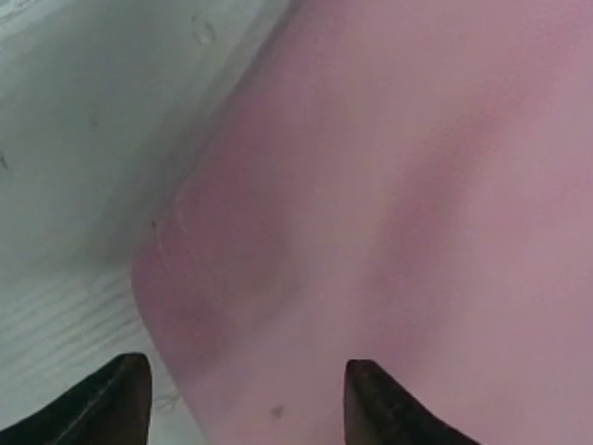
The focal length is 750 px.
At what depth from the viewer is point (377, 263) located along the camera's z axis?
18.5 centimetres

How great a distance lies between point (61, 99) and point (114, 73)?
12 millimetres

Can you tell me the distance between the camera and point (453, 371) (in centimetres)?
20.1

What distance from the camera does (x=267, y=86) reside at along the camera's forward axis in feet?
0.541

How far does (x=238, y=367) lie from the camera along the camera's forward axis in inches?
7.34

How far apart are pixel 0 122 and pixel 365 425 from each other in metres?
0.098

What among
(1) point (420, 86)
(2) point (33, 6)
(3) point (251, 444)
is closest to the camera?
(2) point (33, 6)

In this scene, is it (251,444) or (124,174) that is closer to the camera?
(124,174)

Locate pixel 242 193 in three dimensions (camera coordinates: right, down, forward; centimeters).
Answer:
(-1.2, -0.7, 17.2)

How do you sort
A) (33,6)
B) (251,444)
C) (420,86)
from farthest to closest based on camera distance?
(251,444)
(420,86)
(33,6)

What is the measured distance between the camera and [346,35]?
0.165m

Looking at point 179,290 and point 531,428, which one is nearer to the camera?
point 179,290

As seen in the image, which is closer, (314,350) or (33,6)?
(33,6)

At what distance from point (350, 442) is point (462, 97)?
0.084 meters

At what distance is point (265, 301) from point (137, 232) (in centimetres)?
3.6

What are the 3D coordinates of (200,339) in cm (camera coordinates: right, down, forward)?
(-2.4, 2.9, 18.2)

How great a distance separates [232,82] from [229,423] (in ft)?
0.287

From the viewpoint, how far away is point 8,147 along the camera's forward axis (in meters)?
0.157

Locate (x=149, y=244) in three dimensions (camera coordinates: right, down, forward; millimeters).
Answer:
(-34, 5, 171)

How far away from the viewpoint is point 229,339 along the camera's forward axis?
0.602 ft

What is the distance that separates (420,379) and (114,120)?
105 millimetres

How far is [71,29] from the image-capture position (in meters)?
0.153

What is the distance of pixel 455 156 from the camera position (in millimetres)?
180
